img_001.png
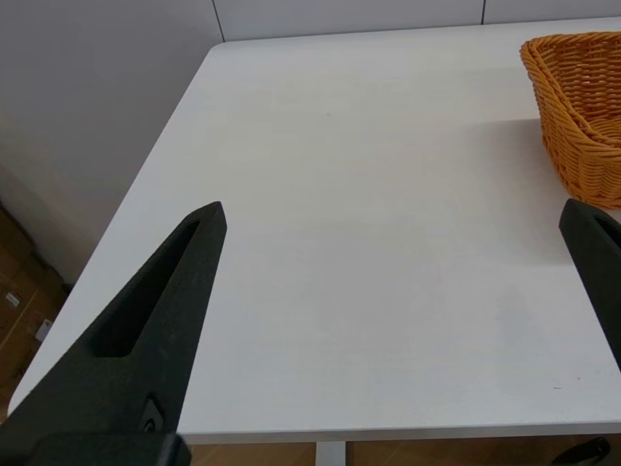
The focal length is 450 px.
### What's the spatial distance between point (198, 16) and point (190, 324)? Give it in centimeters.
69.2

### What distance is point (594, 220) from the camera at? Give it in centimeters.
10.0

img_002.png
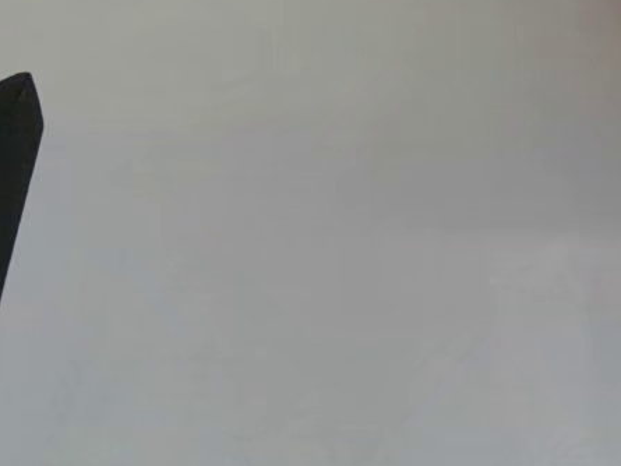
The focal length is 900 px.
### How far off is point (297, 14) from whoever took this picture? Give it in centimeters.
43.4

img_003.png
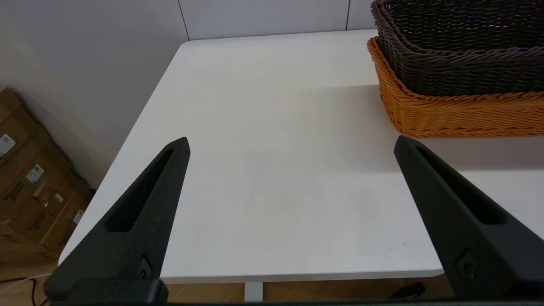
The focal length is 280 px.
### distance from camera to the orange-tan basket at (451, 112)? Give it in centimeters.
34.8

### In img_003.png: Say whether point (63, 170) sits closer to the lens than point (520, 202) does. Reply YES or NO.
NO.

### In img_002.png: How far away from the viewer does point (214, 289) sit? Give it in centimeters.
33.7

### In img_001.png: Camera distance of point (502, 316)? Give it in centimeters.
30.6

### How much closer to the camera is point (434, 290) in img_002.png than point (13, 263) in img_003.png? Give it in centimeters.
63.1

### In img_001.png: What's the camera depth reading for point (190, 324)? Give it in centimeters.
10.1

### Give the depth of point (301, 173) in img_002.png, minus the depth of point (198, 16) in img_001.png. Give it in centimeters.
-31.7

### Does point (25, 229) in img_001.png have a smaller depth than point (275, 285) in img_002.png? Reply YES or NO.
NO.

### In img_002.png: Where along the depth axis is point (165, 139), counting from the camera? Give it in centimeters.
38.6

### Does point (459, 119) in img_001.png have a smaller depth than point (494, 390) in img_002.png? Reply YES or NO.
NO.

